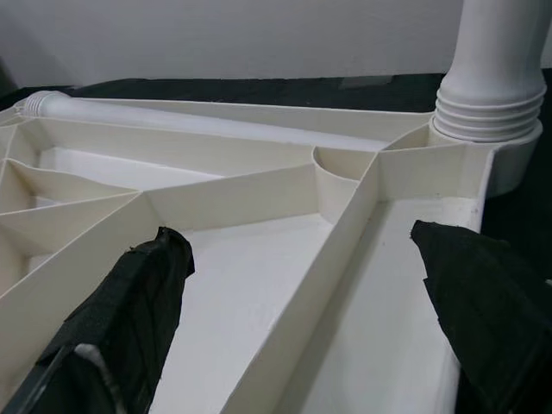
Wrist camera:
1. I'd like the distance from the camera to the spot at pixel [105, 383].
2.4 in
2. I'd like the distance from the camera to the spot at pixel [338, 155].
9.5 in
3. I'd like the distance from the camera to the spot at pixel [164, 358].
3.2 in
4. I'd like the distance from the camera to the spot at pixel [341, 396].
5.4 in
5. I'd like the distance from the camera to the spot at pixel [214, 118].
12.7 in
